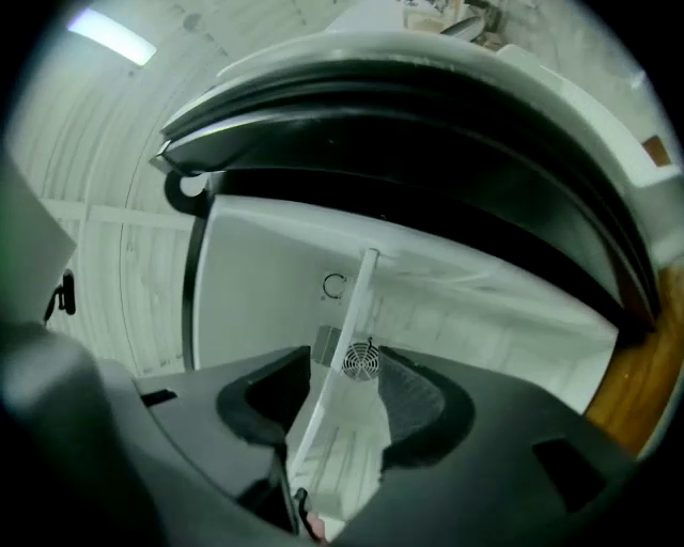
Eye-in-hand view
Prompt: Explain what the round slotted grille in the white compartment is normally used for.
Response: It normally lets air pass through while covering what is behind it.

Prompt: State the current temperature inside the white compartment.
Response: I can't tell the temperature inside the compartment from a photo.

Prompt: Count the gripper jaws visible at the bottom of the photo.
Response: Two

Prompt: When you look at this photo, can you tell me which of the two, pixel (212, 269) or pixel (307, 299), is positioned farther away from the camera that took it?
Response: pixel (307, 299)

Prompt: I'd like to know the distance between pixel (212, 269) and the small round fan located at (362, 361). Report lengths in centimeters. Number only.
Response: 27.8

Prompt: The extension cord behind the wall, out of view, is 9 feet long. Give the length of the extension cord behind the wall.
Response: The extension cord is 9 feet long.

